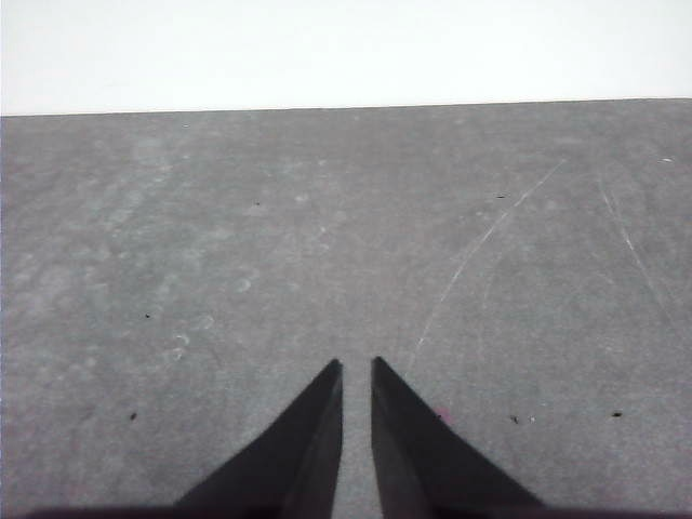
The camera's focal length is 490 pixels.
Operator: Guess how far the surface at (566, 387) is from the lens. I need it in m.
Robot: 0.265 m
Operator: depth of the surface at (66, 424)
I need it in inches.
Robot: 9.9 in
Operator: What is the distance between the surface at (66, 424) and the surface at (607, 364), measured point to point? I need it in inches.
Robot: 11.6 in
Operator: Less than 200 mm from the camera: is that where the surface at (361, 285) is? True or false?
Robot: false
